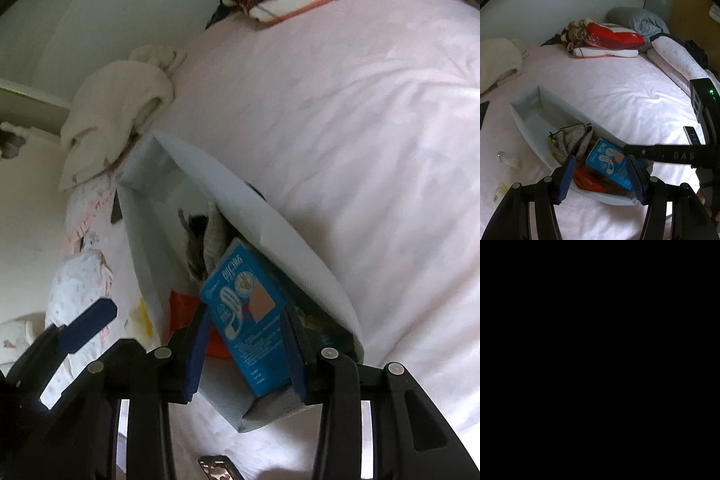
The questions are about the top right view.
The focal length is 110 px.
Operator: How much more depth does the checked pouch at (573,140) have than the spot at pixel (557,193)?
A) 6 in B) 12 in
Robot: A
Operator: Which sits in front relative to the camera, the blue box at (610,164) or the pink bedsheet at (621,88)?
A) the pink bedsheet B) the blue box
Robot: B
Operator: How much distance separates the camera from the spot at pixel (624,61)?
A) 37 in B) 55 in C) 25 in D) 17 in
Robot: C
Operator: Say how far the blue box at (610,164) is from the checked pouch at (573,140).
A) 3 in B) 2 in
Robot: A
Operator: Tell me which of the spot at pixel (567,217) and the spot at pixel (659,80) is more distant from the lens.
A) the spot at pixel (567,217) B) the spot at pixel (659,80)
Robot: B
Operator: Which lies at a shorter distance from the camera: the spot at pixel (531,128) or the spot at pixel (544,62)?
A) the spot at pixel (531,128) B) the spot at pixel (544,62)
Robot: A
